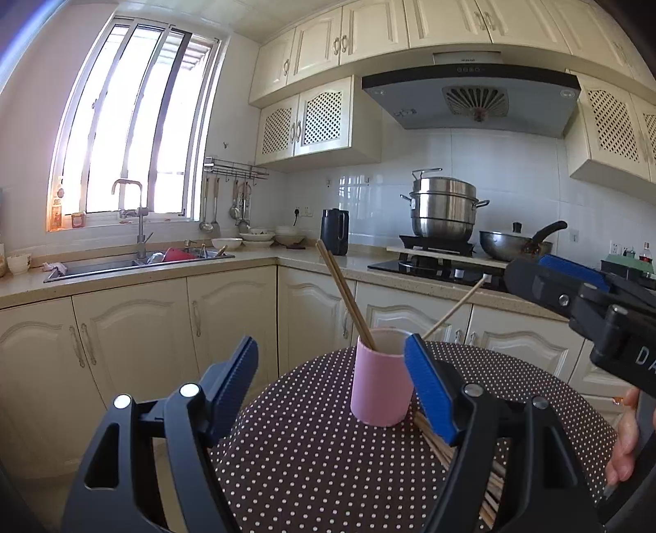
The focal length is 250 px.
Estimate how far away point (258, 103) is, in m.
1.365
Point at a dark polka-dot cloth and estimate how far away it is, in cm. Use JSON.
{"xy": [308, 451], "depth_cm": 23.1}
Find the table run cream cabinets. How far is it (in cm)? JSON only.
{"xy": [229, 320], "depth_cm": 94.0}
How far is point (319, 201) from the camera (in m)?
1.668
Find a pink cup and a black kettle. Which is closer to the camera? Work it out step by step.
Pink cup: pixel (381, 385), depth ~ 26.5 cm
Black kettle: pixel (333, 231), depth ~ 122.9 cm
Comparison: 26.5 < 122.9
Closer to the camera: pink cup
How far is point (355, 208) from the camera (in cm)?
152.1
